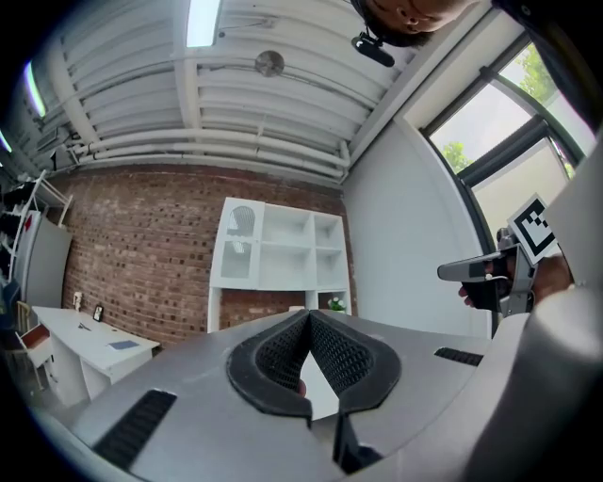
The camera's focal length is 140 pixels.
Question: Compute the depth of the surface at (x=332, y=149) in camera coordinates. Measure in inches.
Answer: The camera is 64.4 in from the surface at (x=332, y=149).

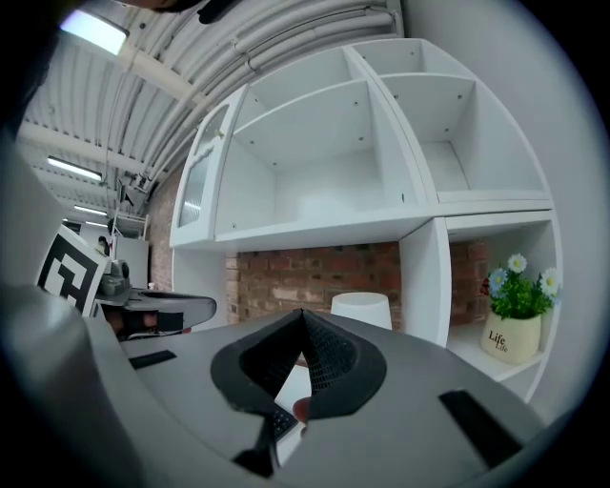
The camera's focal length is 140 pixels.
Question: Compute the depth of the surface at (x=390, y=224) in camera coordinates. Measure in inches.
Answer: The camera is 7.5 in from the surface at (x=390, y=224).

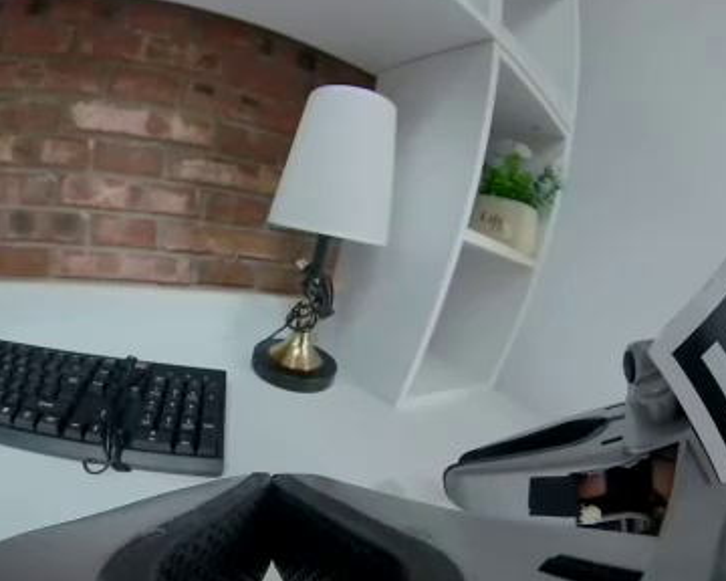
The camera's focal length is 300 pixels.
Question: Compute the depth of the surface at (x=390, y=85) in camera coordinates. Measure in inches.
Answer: The camera is 19.0 in from the surface at (x=390, y=85).

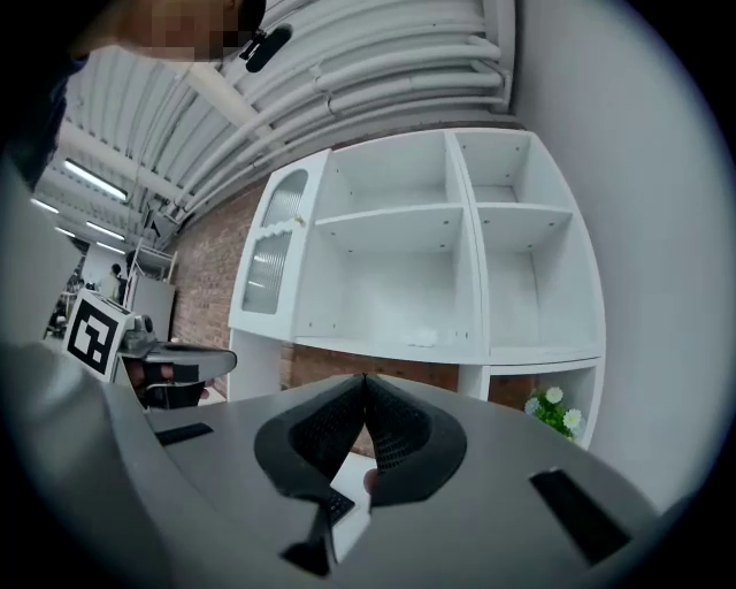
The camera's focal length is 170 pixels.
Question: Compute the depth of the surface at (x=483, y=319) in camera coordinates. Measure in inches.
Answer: The camera is 11.0 in from the surface at (x=483, y=319).

